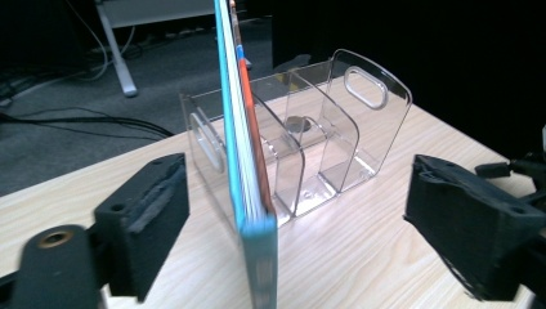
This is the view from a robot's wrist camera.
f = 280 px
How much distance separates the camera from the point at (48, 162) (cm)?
Roughly 125.0 cm.

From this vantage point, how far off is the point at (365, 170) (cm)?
Roughly 43.0 cm.

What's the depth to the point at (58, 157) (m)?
Roughly 1.274 m.

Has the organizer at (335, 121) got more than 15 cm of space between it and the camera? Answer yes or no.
Yes.

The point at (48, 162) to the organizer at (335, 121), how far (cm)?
Roughly 141.2 cm.

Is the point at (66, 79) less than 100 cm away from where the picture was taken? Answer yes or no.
No.

